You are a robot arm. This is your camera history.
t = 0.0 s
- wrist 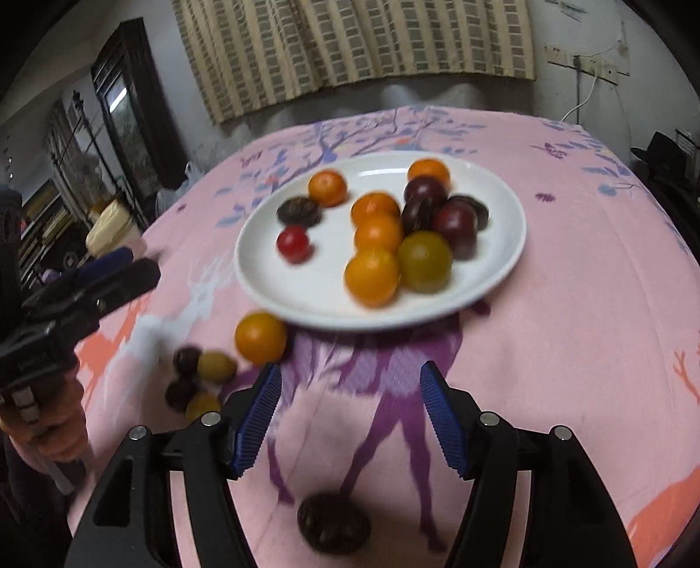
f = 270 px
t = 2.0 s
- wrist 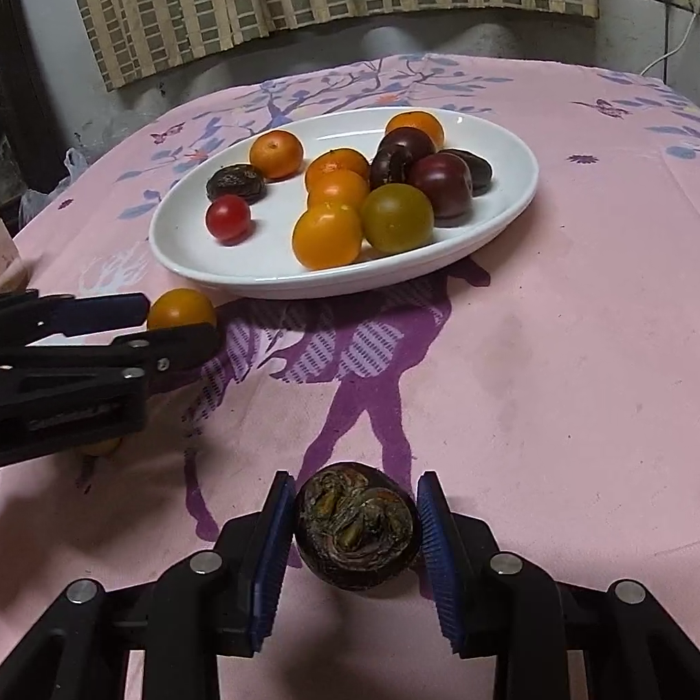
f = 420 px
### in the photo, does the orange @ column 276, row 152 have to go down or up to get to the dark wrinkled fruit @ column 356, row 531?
down

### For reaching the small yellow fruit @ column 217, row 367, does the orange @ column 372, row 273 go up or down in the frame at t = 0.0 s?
down

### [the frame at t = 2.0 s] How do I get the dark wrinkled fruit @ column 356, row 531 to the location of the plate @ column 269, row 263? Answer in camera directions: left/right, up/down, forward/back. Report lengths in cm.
left: 5.1, up: 10.5, forward: 13.2

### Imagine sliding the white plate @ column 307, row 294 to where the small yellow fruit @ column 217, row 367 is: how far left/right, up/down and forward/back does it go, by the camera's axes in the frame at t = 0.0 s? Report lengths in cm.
left: 5.9, down: 5.1, back: 3.9

